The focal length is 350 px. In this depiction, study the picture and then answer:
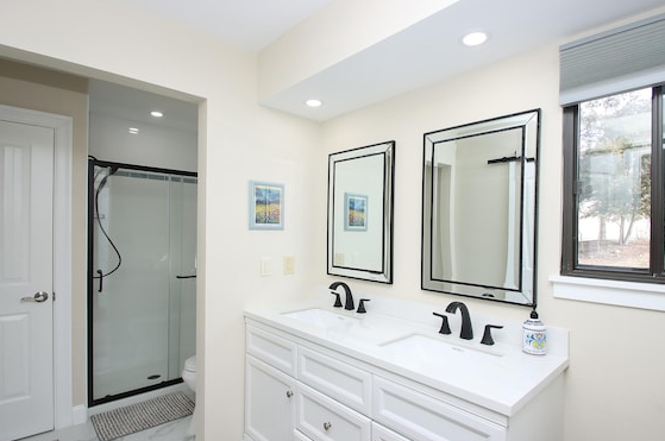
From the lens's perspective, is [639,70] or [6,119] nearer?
[639,70]

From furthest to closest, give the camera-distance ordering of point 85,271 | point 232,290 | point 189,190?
1. point 189,190
2. point 85,271
3. point 232,290

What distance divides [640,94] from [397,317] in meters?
1.54

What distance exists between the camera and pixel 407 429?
1.29 meters

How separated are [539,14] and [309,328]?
171 centimetres

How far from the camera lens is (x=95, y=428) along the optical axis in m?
2.55

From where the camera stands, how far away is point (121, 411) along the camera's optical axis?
110 inches

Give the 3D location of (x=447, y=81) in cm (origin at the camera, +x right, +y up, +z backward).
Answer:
(63, 75, -190)

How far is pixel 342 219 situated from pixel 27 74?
2.32 metres

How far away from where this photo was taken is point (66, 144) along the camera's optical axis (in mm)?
2598

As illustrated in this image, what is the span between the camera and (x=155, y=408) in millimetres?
2845

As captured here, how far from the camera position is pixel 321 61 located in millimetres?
1848

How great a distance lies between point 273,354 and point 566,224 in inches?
64.5

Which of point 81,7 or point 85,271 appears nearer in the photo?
point 81,7

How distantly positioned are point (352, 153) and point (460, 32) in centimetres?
111

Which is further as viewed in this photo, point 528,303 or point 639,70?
point 528,303

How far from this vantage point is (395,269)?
2148 millimetres

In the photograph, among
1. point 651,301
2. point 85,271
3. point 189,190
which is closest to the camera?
point 651,301

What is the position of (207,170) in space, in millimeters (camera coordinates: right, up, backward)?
(-739, 296, -2138)

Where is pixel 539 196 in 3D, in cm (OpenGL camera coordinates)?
(92, 11, -153)

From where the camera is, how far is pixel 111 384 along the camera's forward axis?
302 cm

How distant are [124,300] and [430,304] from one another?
8.90ft

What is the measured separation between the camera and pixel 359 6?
5.40ft
